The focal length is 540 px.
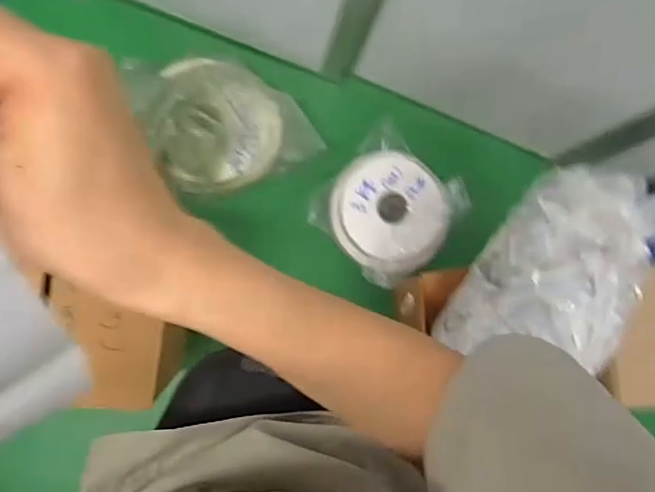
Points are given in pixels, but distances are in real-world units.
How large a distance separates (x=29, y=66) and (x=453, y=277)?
109.9 centimetres

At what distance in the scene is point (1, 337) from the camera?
1.020 ft

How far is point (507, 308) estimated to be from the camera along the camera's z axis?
1.08 m

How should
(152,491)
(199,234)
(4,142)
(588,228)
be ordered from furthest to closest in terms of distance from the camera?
(588,228)
(152,491)
(199,234)
(4,142)

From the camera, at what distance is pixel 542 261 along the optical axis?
1.00 meters

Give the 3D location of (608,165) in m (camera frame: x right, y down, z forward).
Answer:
(0.785, -0.222, 1.499)

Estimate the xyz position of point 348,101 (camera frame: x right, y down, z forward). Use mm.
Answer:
(60, -407, 1548)

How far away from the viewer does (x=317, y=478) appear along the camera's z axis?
34.7 cm

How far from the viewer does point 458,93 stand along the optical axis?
1.41m

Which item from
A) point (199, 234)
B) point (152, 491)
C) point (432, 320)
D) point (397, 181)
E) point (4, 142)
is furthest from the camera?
point (397, 181)

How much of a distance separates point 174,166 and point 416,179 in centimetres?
61.1

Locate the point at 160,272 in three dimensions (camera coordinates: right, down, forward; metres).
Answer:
(-0.063, 0.010, 0.205)

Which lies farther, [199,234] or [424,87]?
[424,87]

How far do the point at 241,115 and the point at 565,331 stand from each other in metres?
0.89

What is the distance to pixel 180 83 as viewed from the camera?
1.28m

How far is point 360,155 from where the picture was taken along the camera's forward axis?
1601 millimetres

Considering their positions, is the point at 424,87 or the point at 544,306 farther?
the point at 424,87

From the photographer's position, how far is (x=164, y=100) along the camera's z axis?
47.86 inches

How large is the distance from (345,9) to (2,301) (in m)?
1.12

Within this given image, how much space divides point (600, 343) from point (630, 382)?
1.520ft

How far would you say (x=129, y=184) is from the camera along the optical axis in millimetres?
191

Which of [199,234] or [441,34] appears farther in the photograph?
[441,34]

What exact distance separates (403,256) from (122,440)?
1.05m
